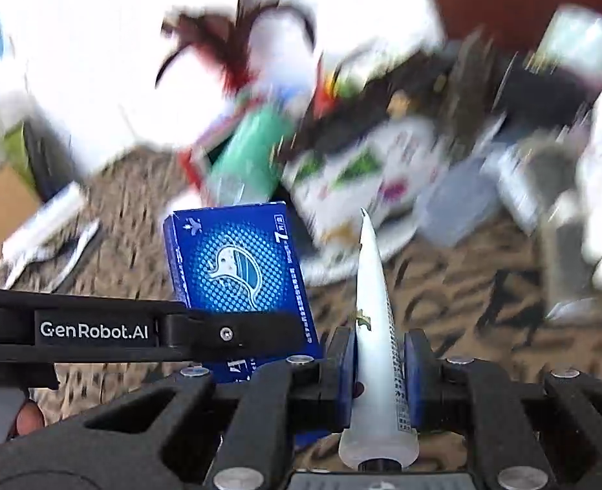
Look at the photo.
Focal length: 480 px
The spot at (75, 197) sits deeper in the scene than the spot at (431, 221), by 479 mm.
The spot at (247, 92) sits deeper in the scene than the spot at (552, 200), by 353 mm.
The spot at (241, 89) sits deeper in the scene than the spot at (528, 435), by 575 mm.
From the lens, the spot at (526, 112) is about 345 mm away.
